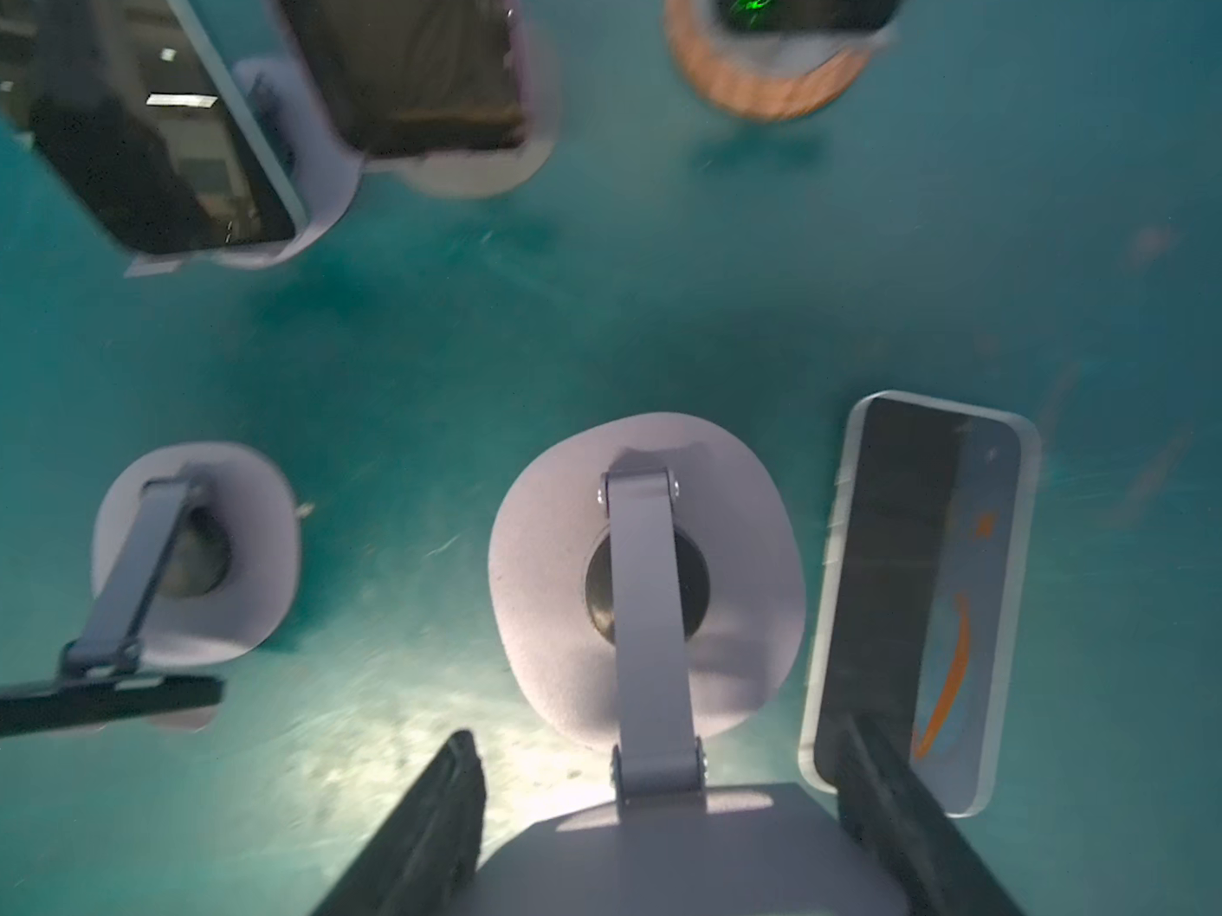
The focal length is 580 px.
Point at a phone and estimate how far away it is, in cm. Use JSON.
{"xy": [937, 478], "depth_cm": 23.7}
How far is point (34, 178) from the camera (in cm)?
25.3
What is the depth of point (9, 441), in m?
0.243
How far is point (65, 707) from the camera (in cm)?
14.4
